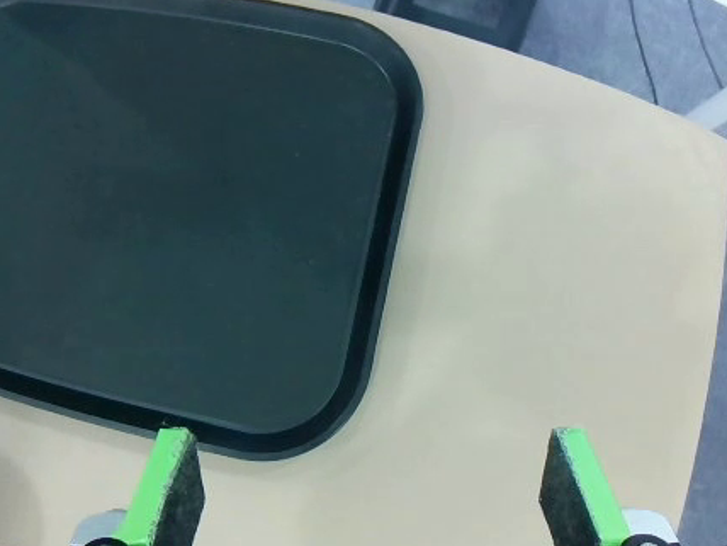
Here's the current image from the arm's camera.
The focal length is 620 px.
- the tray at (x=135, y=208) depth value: 34 cm.
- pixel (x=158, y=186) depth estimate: 35 cm.
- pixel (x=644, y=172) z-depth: 39 cm.
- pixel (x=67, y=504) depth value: 31 cm.
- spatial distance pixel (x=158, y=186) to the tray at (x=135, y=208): 2 cm.
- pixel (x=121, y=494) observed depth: 32 cm.
